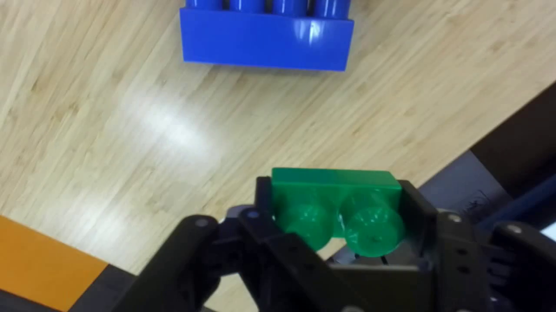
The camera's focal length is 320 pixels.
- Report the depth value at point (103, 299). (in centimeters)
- Maybe 165.8 cm.
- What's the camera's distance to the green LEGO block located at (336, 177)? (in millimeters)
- The camera is 152 mm from the green LEGO block located at (336, 177).
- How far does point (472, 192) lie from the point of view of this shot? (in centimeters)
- 57.5 cm, roughly.
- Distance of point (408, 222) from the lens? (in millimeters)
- It's 145 mm away.
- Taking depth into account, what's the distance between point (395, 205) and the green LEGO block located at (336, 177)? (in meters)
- ~0.031 m
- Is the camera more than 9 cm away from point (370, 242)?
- Yes
